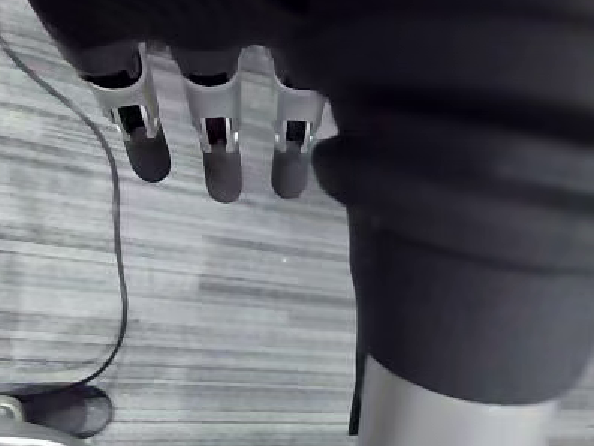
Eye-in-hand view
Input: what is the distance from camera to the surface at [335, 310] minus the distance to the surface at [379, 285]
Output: 61.5 cm
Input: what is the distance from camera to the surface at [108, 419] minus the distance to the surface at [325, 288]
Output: -12.8 cm
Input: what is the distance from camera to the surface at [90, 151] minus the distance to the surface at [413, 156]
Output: 56.8 cm
